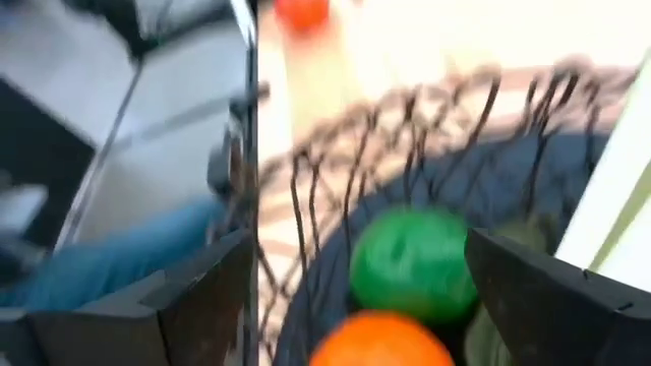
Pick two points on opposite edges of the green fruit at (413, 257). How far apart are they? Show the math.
Actual size ~ 6.0 cm
Edges: (413, 207), (413, 316)
Size in the image = 316 - 207 = 109 px
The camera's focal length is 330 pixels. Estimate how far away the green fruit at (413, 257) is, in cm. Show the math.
Distance from the camera = focal length * actual size / size in the image = 330 * 6.0 / 109 = 18.2 cm
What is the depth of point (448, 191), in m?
0.220
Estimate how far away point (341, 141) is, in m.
0.339
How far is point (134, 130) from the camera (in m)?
2.088
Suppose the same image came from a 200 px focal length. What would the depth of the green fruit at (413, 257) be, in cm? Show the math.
Distance from the camera = focal length * actual size / size in the image = 200 * 6.0 / 109 = 11.0 cm
